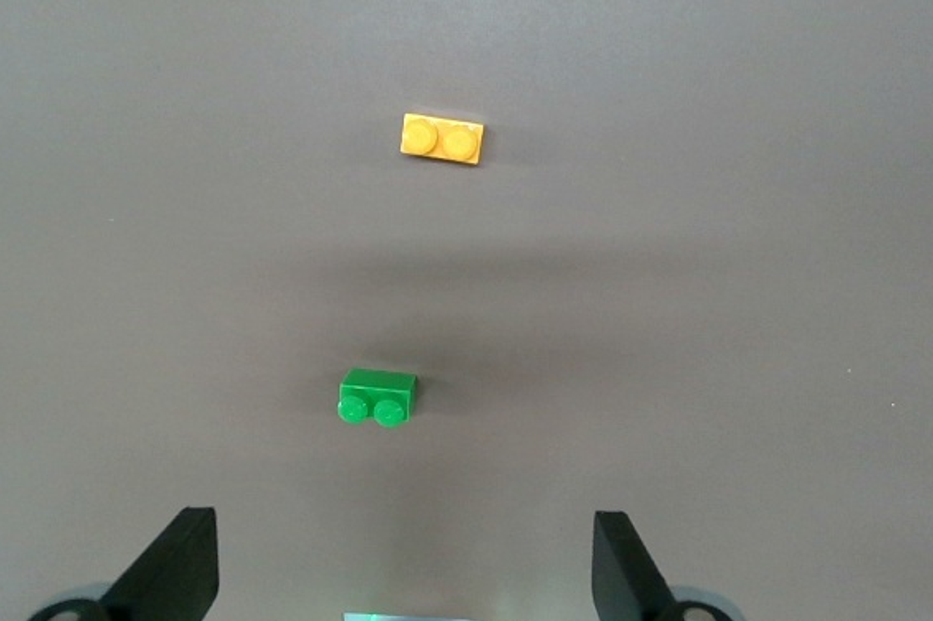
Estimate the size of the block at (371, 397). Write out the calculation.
Actual span ≈ 6.5 cm
Edges: (339, 394), (413, 401)
Span in pixels = √((413 - 339)² + (401 - 394)²) = 74 px
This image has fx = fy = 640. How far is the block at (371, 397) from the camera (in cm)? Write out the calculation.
Distance = focal length × actual span / span in pixels = 640 × 6.5 / 74 = 56.2 cm
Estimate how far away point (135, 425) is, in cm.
63.0
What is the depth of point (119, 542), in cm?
66.9
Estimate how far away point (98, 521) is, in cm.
66.3
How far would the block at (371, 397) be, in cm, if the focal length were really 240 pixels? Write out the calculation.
Distance = focal length × actual span / span in pixels = 240 × 6.5 / 74 = 21.1 cm
